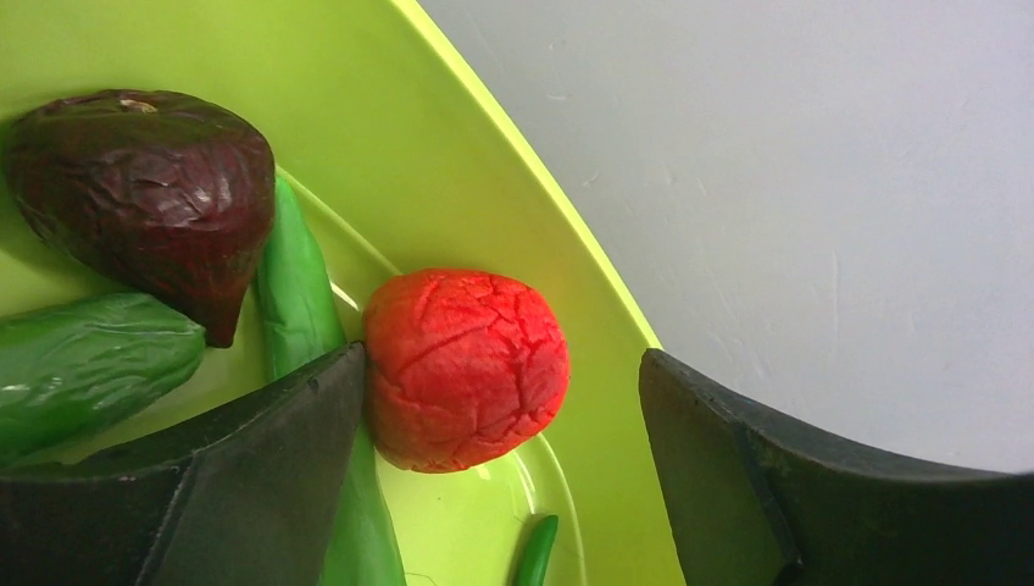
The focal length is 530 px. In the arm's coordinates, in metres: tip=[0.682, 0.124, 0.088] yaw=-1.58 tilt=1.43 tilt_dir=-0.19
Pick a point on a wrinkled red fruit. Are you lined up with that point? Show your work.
Wrinkled red fruit: at (465, 336)
Where the gripper would land if it went straight down: (499, 360)
Gap right in the image ≈ -0.011 m
Gap up in the image ≈ 0.004 m
Image right, in the arm's axes = (cos(yaw), sin(yaw)) = (cos(-1.58), sin(-1.58)) = (-0.009, -1.000)
Image up, in the arm's axes = (-sin(yaw), cos(yaw)) = (1.000, -0.009)
Move = gap right × image right + gap up × image up = -0.011 × (-0.009, -1.000) + 0.004 × (1.000, -0.009) = (0.004, 0.011) m
New position = tip + move = (0.682, 0.124) + (0.004, 0.011) = (0.686, 0.135) m
Length of the move = √(0.004² + 0.011²) = 0.012 m
Lined up (within 0.02 m)? 0.012 < 0.02, so yes
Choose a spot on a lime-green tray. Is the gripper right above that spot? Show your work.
Lime-green tray: at (428, 189)
Where the gripper would land if it went straight down: (499, 360)
Gap right in the image ≈ -0.021 m
Gap up in the image ≈ 0.052 m
Image right, in the arm's axes = (cos(yaw), sin(yaw)) = (cos(-1.58), sin(-1.58)) = (-0.009, -1.000)
Image up, in the arm's axes = (-sin(yaw), cos(yaw)) = (1.000, -0.009)
Move = gap right × image right + gap up × image up = -0.021 × (-0.009, -1.000) + 0.052 × (1.000, -0.009) = (0.052, 0.021) m
New position = tip + move = (0.682, 0.124) + (0.052, 0.021) = (0.734, 0.145) m
Length of the move = √(0.052² + 0.021²) = 0.056 m
Lined up (within 0.02 m)? 0.056 ≥ 0.02, so no
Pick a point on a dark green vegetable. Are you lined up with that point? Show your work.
Dark green vegetable: at (98, 353)
Where the gripper would land if it went straight down: (499, 360)
Gap right in the image ≈ -0.084 m
Gap up in the image ≈ -0.015 m
Image right, in the arm's axes = (cos(yaw), sin(yaw)) = (cos(-1.58), sin(-1.58)) = (-0.009, -1.000)
Image up, in the arm's axes = (-sin(yaw), cos(yaw)) = (1.000, -0.009)
Move = gap right × image right + gap up × image up = -0.084 × (-0.009, -1.000) + (-0.015) × (1.000, -0.009) = (-0.014, 0.084) m
New position = tip + move = (0.682, 0.124) + (-0.014, 0.084) = (0.668, 0.208) m
Length of the move = √((-0.014)² + 0.084²) = 0.085 m
Lined up (within 0.02 m)? 0.085 ≥ 0.02, so no
